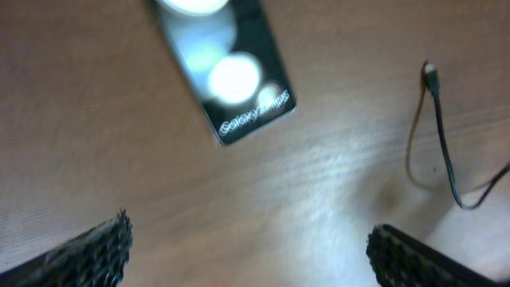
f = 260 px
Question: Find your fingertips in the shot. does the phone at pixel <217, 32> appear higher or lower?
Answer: higher

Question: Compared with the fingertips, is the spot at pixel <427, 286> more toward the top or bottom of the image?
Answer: bottom

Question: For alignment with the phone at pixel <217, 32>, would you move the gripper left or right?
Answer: left

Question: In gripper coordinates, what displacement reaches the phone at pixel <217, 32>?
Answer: left by 2.7 cm, up by 6.3 cm and forward by 13.3 cm

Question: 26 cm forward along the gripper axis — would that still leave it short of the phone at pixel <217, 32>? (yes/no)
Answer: no

